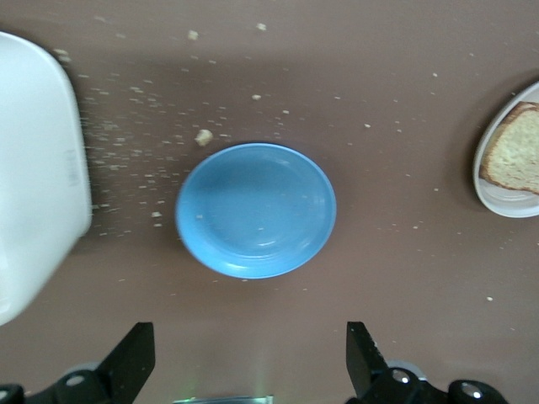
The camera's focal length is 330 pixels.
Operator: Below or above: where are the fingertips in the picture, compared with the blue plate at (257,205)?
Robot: Below
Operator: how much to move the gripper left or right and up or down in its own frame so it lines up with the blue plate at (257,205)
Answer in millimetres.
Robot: left 10, up 39
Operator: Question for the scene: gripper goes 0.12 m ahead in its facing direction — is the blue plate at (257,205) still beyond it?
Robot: Yes
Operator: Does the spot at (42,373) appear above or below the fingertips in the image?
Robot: Below
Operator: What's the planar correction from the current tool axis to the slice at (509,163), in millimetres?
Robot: right 326, up 95
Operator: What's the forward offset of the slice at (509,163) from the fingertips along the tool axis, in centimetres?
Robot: 27.6
